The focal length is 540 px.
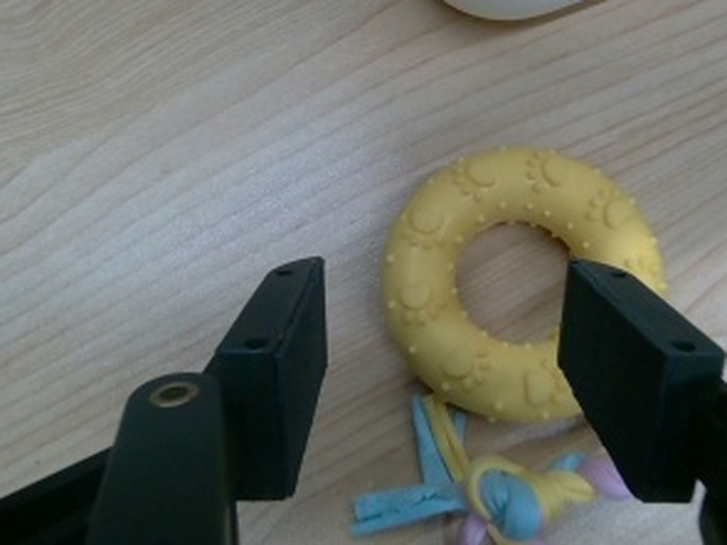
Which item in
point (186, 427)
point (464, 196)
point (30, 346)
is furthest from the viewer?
point (30, 346)

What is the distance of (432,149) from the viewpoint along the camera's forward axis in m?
0.154

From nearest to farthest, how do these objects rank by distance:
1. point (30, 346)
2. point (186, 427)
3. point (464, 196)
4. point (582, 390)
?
point (186, 427) → point (582, 390) → point (464, 196) → point (30, 346)

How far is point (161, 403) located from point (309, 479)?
0.081 metres

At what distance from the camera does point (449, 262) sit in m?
0.130

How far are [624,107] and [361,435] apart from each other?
0.121m

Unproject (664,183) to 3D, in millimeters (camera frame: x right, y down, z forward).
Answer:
(86, -25, 148)

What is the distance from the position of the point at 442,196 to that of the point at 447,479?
0.231ft

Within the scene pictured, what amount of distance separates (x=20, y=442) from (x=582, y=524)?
14.8cm

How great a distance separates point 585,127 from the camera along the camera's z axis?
15.3 cm

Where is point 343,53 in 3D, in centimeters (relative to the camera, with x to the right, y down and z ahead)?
(-0.6, -6.7, 16.2)

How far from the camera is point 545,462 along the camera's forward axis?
0.441 feet

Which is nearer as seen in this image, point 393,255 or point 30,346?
point 393,255

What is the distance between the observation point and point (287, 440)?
0.251 ft

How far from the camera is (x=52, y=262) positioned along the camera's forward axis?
155 millimetres

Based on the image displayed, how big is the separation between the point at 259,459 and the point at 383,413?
0.068m

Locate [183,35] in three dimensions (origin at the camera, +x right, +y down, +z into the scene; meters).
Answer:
(-0.055, -0.073, 0.167)

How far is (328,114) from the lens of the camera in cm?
15.9

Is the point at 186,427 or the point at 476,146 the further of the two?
the point at 476,146

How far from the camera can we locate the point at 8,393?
14.9 cm

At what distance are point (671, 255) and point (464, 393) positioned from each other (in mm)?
74

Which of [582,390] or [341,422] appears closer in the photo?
[582,390]

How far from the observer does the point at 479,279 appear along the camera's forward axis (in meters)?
0.146
